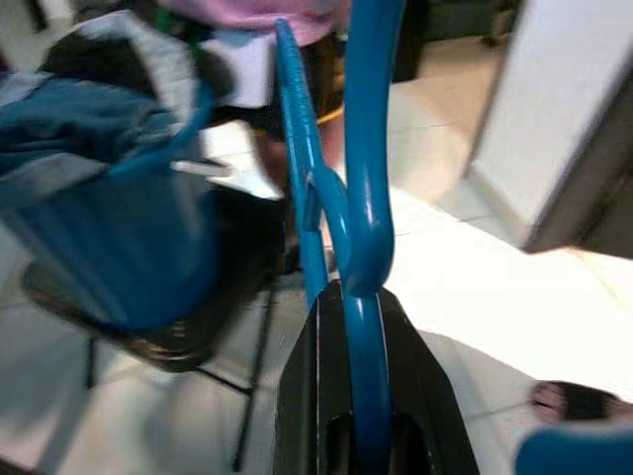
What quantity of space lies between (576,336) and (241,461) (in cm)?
86.2

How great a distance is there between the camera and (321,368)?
71 mm

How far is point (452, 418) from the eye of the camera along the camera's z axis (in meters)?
0.066

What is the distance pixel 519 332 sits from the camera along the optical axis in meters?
1.021

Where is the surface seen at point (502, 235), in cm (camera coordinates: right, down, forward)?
(61.9, 1.7, 130.7)

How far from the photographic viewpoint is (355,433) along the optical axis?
0.065 metres

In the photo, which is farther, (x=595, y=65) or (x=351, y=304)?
(x=595, y=65)

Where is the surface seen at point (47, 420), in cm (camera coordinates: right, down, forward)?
(-59.8, 42.5, 88.0)

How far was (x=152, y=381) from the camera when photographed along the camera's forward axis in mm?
929

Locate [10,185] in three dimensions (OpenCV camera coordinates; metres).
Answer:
(-0.284, -0.041, 0.367)

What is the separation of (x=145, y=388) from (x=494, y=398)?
0.799 metres

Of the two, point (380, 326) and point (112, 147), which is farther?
point (112, 147)

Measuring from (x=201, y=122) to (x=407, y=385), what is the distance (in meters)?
0.450

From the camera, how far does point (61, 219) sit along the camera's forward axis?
42.8cm

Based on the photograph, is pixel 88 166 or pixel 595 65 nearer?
pixel 88 166

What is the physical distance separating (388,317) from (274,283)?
2.061 ft

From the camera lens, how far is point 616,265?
1176 mm

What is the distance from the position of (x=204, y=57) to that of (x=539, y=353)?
0.987m

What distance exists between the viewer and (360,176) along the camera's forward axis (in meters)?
0.064

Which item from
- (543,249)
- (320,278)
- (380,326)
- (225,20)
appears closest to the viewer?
(380,326)

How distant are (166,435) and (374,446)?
3.050ft

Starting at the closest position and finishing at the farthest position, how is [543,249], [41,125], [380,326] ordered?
[380,326] → [41,125] → [543,249]

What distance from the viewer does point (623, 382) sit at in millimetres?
908
